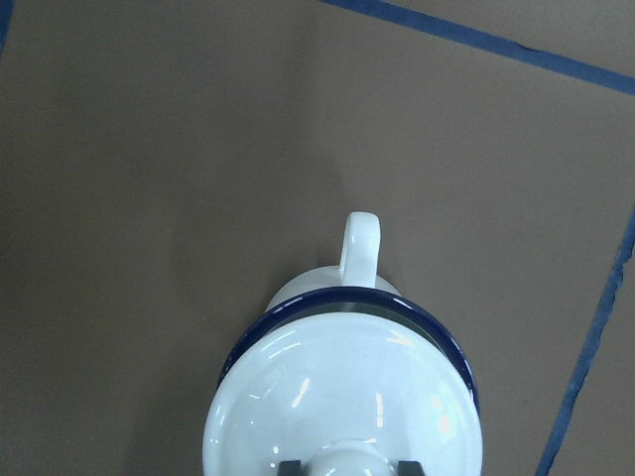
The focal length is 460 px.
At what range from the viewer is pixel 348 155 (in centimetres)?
27.7

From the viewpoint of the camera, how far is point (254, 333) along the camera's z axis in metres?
0.192

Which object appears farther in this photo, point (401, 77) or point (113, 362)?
point (113, 362)

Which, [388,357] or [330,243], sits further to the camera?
[330,243]

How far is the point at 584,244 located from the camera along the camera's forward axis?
0.925 feet

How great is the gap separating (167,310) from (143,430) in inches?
3.23

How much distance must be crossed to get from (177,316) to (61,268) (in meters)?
0.078

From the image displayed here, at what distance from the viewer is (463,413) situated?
17.0 cm

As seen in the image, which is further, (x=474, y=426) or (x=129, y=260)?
(x=129, y=260)

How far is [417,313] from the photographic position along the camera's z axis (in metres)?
0.189

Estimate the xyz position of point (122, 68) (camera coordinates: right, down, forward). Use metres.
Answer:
(-0.116, -0.102, 0.273)

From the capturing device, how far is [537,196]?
10.98 inches

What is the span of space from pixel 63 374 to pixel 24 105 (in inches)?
6.65

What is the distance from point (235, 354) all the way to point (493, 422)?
0.193m

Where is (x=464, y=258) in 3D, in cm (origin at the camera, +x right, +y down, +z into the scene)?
(9.1, 1.1, 28.4)

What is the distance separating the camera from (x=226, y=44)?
271 millimetres

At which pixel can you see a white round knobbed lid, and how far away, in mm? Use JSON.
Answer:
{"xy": [342, 396], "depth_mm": 164}

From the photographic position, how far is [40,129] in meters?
0.278
